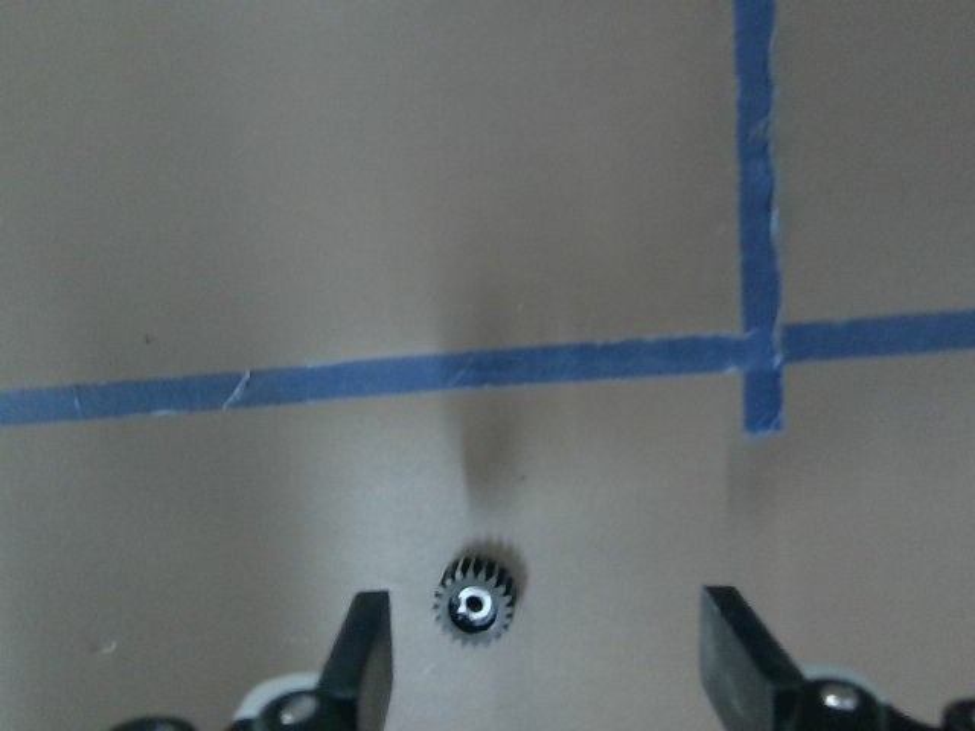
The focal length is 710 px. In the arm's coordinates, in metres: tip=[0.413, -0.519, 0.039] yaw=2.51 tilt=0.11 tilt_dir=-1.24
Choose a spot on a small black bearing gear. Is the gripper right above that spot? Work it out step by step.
Small black bearing gear: pixel (476, 593)
Going straight down, the gripper lands at: (545, 570)
Error right in the picture: about -0.019 m
Error up in the picture: about -0.005 m
Picture right, in the arm's axes = (cos(yaw), sin(yaw)) = (cos(2.51), sin(2.51)) = (-0.807, 0.590)
Picture up, in the arm's axes = (-sin(yaw), cos(yaw)) = (-0.590, -0.807)
Move = error right * picture right + error up * picture up = -0.019 * (-0.807, 0.590) + (-0.005) * (-0.590, -0.807) = (0.018, -0.007) m
New position = tip + move = (0.413, -0.519) + (0.018, -0.007) = (0.431, -0.526) m
Length of the move = sqrt(0.018^2 + (-0.007)^2) = 0.019 m
Lined up (within 0.02 m)? 0.019 < 0.02, so yes
